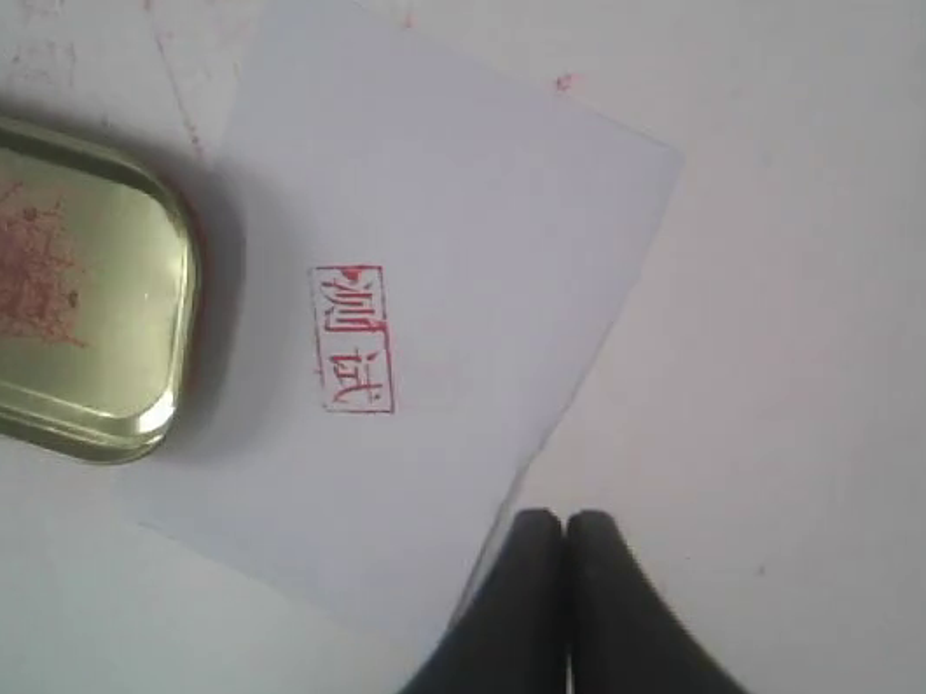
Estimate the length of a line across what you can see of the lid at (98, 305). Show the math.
Real span ≈ 8.4 cm
Edge pixels: (98, 144), (98, 460)
Span in pixels = 460 - 144 = 316 px
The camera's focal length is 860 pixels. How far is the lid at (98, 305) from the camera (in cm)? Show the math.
Depth = focal length * real span / span in pixels = 860 * 8.4 / 316 = 22.9 cm
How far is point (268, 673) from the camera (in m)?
0.254
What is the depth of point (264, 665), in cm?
25.3
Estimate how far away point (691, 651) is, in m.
0.082
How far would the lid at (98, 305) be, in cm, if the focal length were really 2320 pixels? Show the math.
Depth = focal length * real span / span in pixels = 2320 * 8.4 / 316 = 61.7 cm
